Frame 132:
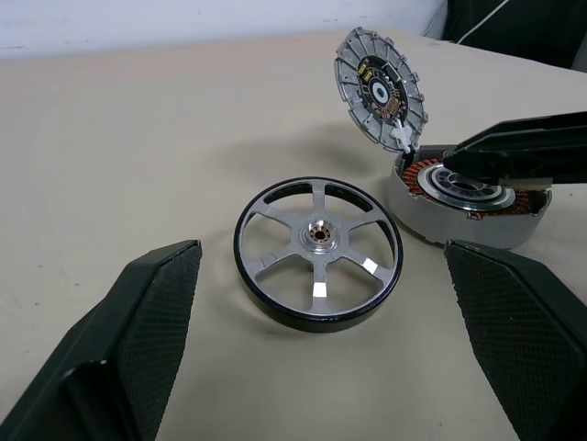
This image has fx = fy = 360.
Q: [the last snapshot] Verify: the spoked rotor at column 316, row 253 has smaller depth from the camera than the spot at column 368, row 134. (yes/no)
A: Yes
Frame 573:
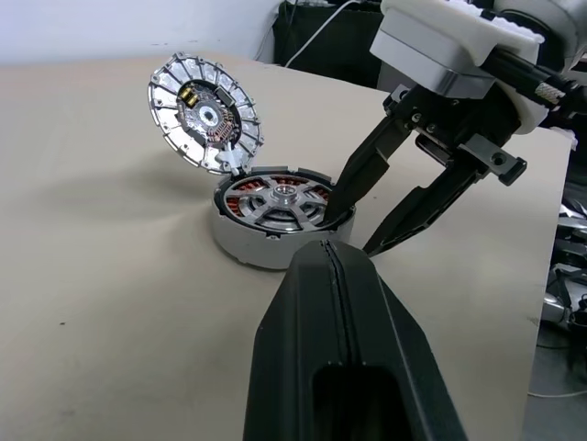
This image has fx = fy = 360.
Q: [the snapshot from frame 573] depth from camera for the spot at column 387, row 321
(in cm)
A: 6.4
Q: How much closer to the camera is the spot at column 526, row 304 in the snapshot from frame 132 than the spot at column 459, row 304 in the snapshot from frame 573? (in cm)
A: 13.8
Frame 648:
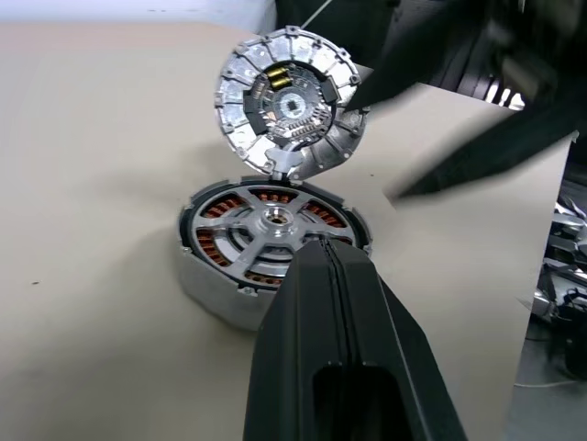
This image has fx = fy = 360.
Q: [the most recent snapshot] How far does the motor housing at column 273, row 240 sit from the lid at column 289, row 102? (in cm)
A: 8.2
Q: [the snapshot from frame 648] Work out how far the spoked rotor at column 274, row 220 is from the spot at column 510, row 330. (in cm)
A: 12.9
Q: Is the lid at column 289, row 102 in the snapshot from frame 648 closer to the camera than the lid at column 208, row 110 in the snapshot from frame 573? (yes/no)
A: Yes
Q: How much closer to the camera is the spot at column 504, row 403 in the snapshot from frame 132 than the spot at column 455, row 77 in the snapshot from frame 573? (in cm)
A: 5.8
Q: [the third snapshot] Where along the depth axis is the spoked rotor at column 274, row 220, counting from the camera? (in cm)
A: 17.5
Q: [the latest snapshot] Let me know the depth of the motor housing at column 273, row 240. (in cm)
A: 16.1
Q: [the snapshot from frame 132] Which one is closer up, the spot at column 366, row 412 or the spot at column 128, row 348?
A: spot at column 128, row 348
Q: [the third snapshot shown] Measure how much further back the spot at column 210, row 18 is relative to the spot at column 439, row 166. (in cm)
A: 69.0
